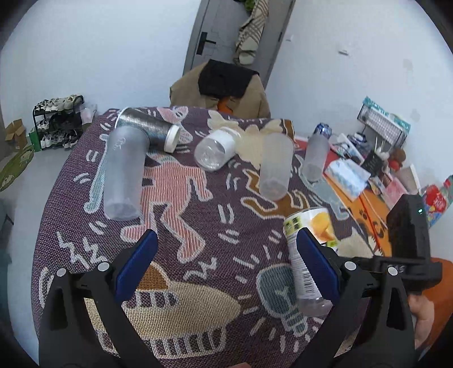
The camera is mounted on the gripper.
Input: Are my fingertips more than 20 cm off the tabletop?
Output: No.
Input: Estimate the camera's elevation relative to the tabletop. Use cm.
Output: It's 23.1 cm up.
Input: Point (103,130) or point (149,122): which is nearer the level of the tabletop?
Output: Point (103,130) is lower.
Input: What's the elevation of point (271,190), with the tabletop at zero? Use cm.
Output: It's 2.6 cm up.
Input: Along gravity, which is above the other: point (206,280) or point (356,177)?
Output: It's point (356,177).
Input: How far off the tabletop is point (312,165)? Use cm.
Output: Its height is 4.4 cm.
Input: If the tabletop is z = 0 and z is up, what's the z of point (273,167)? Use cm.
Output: It's 5.3 cm up.
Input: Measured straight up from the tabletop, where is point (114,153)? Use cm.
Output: It's 6.4 cm up.
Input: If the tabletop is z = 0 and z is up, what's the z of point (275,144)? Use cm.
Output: Its height is 6.6 cm.
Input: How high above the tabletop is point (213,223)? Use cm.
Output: It's 0.0 cm up.
